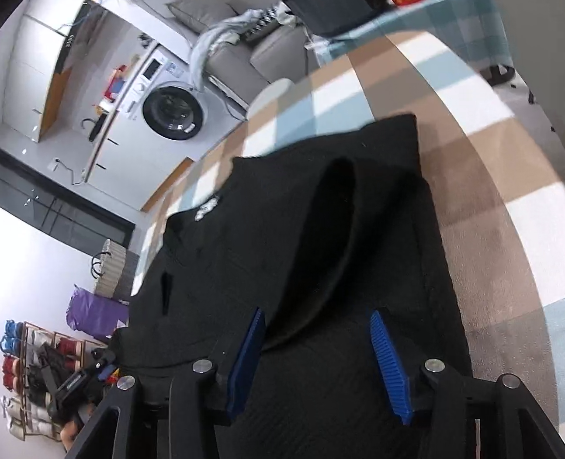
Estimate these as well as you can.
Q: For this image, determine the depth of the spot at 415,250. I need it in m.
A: approximately 0.145 m
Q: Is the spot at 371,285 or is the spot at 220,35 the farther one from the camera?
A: the spot at 220,35
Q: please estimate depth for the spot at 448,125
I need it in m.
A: approximately 0.171 m
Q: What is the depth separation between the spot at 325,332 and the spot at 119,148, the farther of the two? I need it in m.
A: approximately 2.121 m
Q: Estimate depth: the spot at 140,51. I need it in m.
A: approximately 1.594 m
